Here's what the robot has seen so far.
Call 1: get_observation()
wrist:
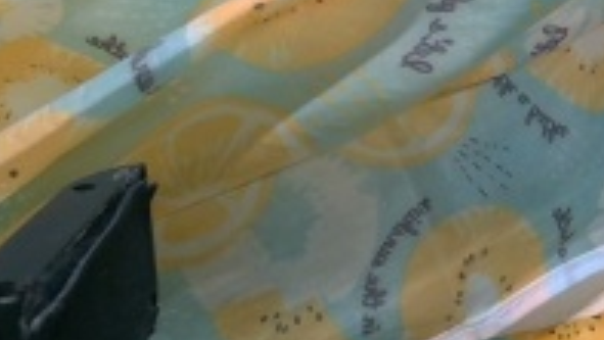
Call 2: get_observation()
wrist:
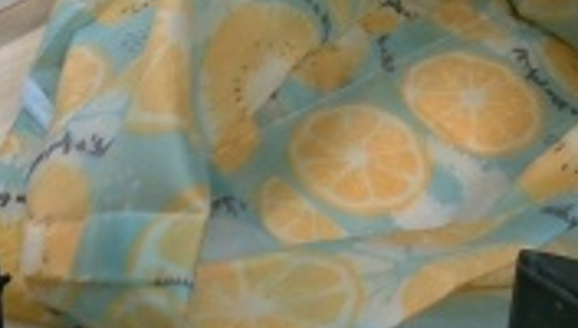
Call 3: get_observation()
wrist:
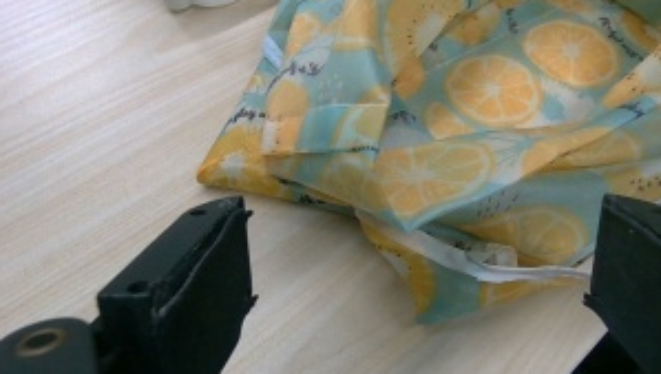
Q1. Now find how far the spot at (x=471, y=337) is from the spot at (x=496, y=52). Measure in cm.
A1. 14.8 cm.

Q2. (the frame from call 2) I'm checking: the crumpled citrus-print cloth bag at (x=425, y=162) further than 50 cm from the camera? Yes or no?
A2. No.

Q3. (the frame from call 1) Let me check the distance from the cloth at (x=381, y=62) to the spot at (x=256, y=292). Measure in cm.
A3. 5.8 cm.

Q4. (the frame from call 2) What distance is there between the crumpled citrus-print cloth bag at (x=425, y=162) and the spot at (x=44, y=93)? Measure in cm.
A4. 12.9 cm.

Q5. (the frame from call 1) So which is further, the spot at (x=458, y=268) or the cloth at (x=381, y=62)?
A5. The spot at (x=458, y=268).

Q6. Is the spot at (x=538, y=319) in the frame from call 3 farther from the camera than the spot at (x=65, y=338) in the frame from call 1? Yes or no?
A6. Yes.

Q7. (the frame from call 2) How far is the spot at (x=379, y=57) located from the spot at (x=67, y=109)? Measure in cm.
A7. 12.5 cm.

